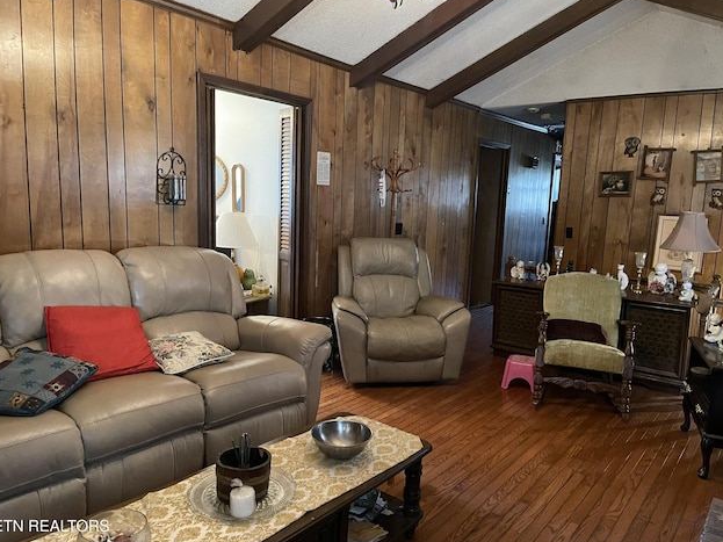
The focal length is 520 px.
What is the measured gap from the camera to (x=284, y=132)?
4391 millimetres

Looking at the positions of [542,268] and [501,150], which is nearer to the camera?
[542,268]

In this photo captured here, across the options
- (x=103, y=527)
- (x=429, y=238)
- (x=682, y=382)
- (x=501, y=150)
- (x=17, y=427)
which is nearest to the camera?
(x=103, y=527)

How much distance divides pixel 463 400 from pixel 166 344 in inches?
78.8

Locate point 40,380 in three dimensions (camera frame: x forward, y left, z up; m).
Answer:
(1.99, 1.22, -0.41)

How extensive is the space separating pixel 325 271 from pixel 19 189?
227 centimetres

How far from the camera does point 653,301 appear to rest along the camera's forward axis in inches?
149

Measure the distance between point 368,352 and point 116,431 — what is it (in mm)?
1943

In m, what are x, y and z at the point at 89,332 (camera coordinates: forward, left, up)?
(2.37, 1.23, -0.28)

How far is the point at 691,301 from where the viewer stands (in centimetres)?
375

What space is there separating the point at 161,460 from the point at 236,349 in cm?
94

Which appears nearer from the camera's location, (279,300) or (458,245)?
(279,300)

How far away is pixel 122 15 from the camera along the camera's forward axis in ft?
9.57

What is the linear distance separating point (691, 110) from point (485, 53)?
185 cm

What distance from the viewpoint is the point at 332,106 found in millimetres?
4251

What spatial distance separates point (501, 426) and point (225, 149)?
3.46 meters

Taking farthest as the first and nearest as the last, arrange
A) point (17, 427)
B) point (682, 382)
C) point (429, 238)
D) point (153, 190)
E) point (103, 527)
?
point (429, 238)
point (682, 382)
point (153, 190)
point (17, 427)
point (103, 527)

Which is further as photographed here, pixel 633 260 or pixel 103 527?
pixel 633 260

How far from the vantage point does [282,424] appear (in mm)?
2646

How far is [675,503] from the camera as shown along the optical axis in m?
2.39

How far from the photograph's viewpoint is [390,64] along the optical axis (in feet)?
13.7

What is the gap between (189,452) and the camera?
2276 millimetres

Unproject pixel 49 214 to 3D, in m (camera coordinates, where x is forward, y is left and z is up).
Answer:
(2.76, 1.65, 0.30)
